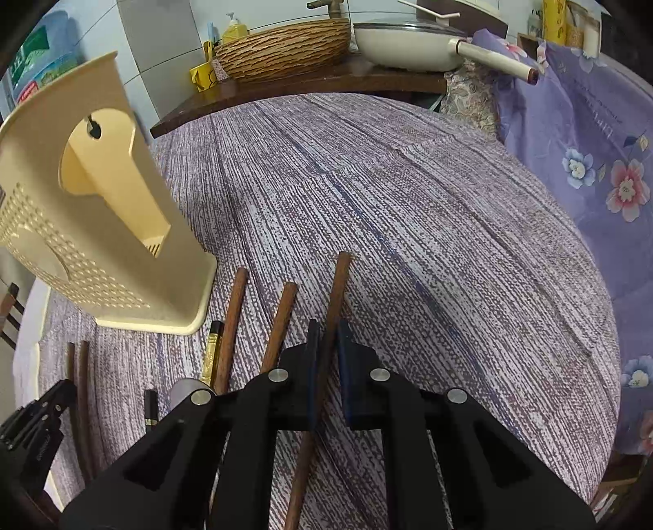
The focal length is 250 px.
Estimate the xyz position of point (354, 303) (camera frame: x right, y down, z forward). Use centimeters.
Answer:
(1.5, 2.2, 13.7)

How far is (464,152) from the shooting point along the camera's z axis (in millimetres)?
215

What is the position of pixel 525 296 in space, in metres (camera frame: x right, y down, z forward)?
(0.124, 0.021, 0.121)

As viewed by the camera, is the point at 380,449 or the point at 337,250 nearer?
the point at 380,449

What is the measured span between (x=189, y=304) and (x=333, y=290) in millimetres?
87

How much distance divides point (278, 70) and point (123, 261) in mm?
592

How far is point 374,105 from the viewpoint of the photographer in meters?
0.302

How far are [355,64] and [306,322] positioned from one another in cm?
66.2

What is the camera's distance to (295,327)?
134 mm

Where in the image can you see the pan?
(404, 49)

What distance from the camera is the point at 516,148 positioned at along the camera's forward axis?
39.0cm

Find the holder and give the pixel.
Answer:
(102, 228)

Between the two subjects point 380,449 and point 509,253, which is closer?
point 380,449

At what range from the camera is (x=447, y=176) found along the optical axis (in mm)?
192

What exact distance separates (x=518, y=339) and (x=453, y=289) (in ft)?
0.171

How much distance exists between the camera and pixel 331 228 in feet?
0.565

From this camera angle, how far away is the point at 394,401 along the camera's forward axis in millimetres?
64

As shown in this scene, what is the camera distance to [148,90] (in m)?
0.467
